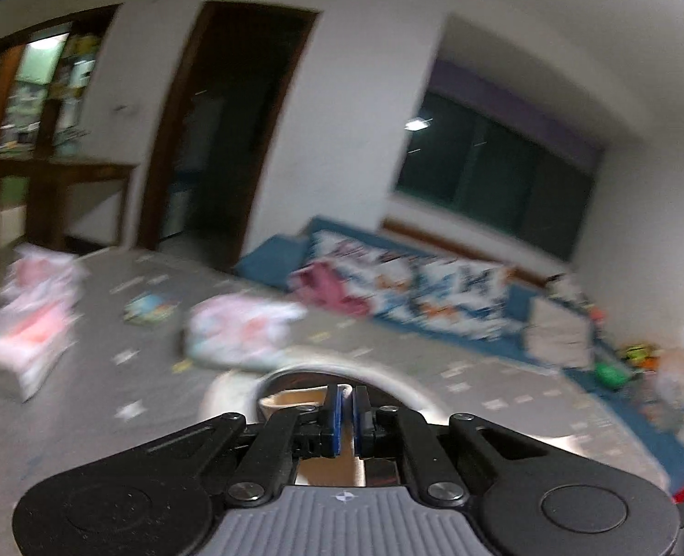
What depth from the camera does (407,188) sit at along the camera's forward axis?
274.2cm

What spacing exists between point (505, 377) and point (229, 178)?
369.0cm

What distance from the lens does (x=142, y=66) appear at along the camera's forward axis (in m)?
1.779

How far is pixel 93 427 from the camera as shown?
23.4 centimetres

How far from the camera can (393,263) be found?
1948 mm

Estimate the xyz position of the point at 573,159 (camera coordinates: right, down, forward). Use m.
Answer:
(2.177, -1.188, 2.587)

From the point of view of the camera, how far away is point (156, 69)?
1798 mm

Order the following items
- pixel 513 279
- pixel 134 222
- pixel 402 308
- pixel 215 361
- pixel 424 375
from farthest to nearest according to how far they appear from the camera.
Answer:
1. pixel 513 279
2. pixel 134 222
3. pixel 402 308
4. pixel 424 375
5. pixel 215 361

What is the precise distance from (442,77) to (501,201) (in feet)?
3.915

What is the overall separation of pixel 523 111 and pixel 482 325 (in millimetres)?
2036

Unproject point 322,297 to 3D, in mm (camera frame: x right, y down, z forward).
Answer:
(-89, 86, 1536)

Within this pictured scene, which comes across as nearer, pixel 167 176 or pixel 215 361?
pixel 215 361

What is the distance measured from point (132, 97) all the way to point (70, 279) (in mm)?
2221

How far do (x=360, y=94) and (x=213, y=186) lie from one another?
2.360 metres

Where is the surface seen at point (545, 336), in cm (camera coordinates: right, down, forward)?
(136.4, 36.5, 198.2)

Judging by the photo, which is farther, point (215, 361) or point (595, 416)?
point (595, 416)

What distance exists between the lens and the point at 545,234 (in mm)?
2798

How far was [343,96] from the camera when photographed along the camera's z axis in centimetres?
191.4

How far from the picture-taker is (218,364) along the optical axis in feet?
1.340

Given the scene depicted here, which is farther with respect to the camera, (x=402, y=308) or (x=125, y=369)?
(x=402, y=308)

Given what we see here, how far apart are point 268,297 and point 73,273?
1.258 feet

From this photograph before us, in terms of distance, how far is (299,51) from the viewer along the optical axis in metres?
1.819

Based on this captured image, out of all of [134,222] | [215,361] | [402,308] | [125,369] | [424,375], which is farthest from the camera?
[134,222]
